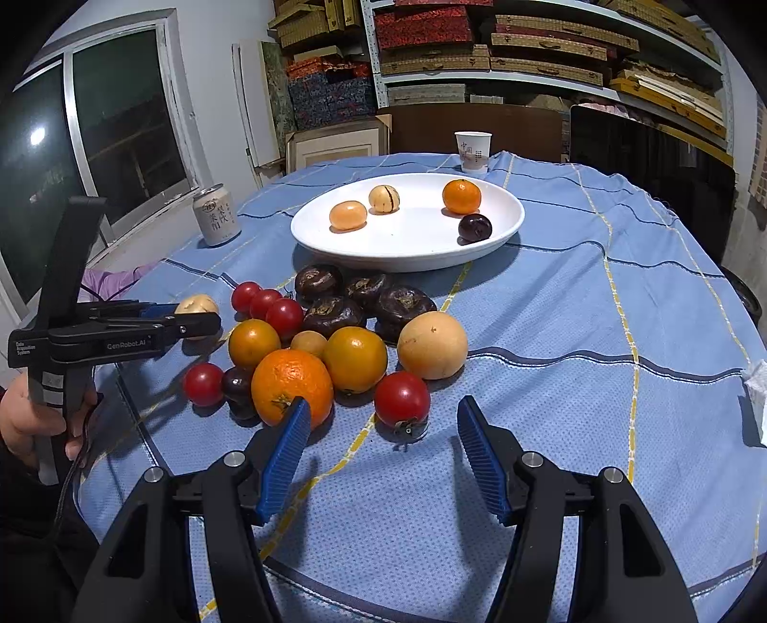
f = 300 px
Along the camera's viewing axis, the drink can at pixel [216, 219] is 375 mm out.
The breadth of the red tomato at pixel [403, 398] is about 27 mm.
The dark fruit at pixel [475, 228] appears at a camera distance of 258 mm.
Measured from the camera, the red tomato at pixel [403, 398] is 139 mm away.
